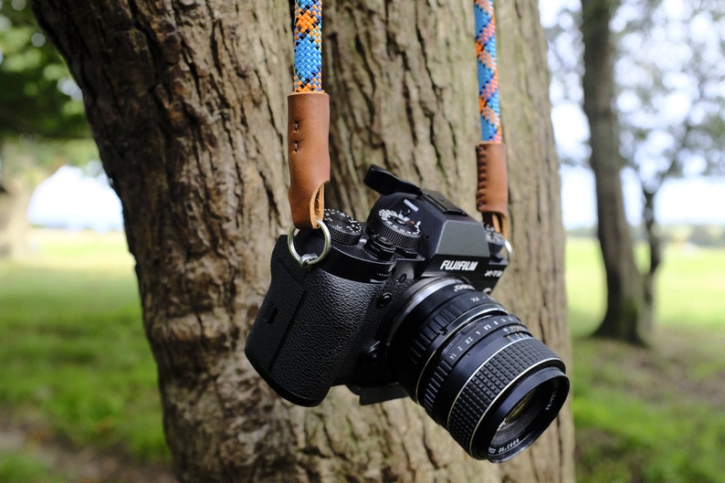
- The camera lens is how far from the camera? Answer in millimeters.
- 400 mm
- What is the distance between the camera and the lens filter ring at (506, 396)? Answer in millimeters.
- 394 mm
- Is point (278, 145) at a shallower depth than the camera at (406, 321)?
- no
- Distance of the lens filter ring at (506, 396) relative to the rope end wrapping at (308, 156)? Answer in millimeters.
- 139 mm
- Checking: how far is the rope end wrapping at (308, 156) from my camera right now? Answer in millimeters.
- 400 mm
